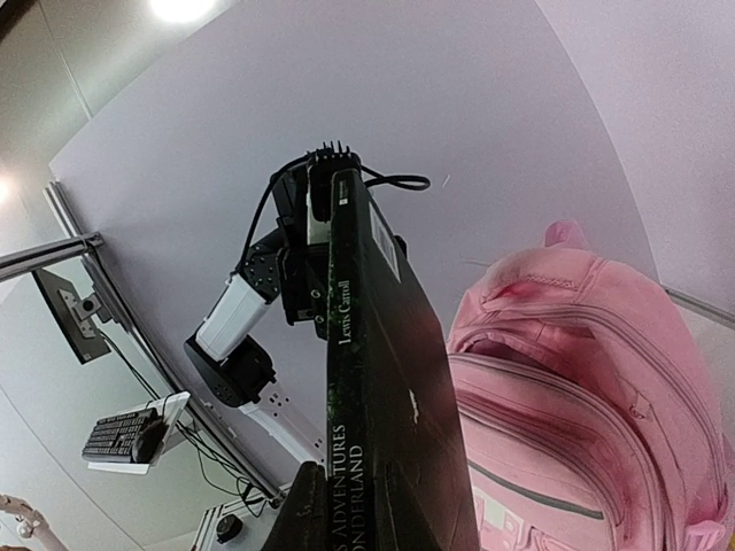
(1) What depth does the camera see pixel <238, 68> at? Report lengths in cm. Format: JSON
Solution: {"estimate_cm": 65}
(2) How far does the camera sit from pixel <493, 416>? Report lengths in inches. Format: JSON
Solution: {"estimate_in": 11}
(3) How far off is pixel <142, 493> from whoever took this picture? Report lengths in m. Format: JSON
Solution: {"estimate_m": 1.12}
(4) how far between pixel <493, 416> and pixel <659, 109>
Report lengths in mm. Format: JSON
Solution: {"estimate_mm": 610}
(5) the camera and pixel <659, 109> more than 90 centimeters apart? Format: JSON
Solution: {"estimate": false}
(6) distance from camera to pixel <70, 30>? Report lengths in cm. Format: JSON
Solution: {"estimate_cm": 86}
